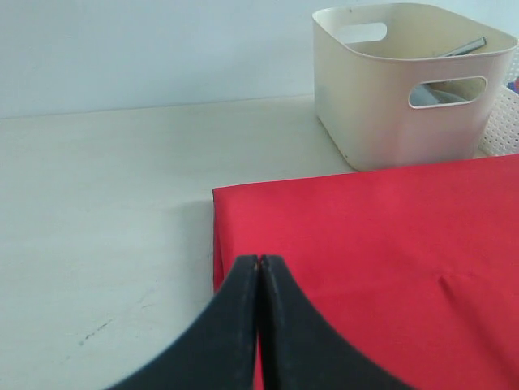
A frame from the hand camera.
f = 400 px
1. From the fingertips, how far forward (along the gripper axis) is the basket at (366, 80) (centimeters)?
Along where the gripper points, the separation between its tips and the basket at (366, 80) is 31.5 cm.
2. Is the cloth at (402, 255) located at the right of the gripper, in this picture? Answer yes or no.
Yes.
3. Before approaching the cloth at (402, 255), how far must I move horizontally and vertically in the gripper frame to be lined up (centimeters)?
The sideways and vertical offset from the gripper's axis to the cloth at (402, 255) is 12.6 cm to the right and 11.7 cm down.
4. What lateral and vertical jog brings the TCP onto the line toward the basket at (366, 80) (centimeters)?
You point straight at the basket at (366, 80) after moving 10.9 cm to the right and 2.0 cm up.
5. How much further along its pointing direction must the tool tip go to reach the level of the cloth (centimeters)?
Counting only the direction the gripper points, the cloth is ahead of the jaw tips by 20.7 cm.
